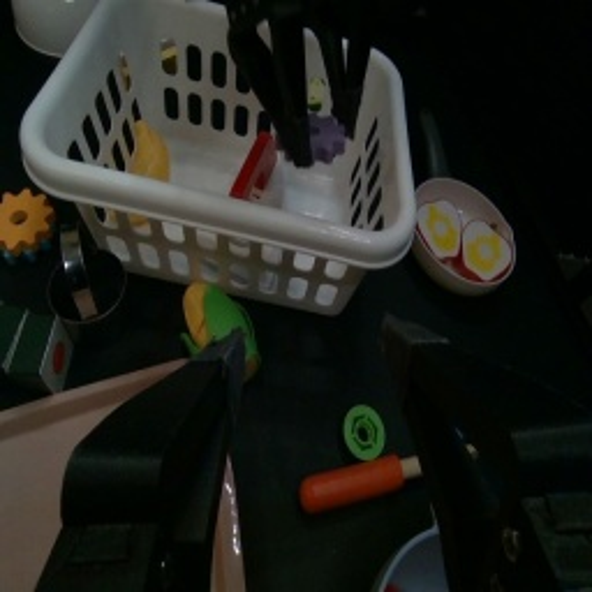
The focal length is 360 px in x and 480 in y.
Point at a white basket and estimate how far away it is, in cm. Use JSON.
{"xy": [308, 241], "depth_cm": 27.1}
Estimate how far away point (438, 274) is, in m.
0.405
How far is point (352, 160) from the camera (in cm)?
43.8
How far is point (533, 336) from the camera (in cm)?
41.2
